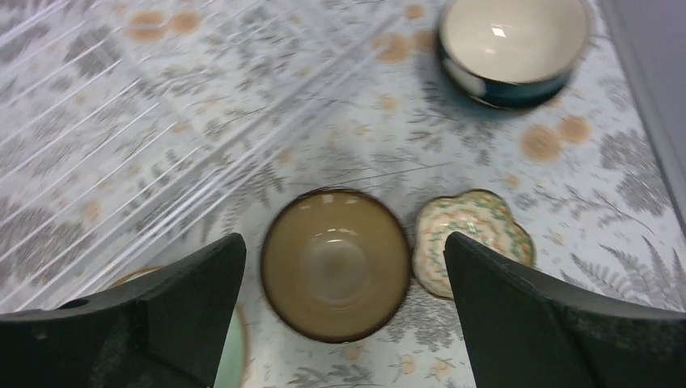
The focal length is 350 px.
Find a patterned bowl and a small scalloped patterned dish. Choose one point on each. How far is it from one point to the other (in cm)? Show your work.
Patterned bowl: at (513, 44), depth ≈ 29.0 cm
Small scalloped patterned dish: at (472, 213), depth ≈ 30.2 cm
Offset in the image plane ≈ 14.6 cm
Depth offset = 30.2 − 29.0 = 1.2 cm
Total distance = √(offset in the image plane² + depth offset²) = √(14.6² + 1.2²) = 14.6 cm
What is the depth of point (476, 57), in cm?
29.6
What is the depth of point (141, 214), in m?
0.318
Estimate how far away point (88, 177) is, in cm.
32.7
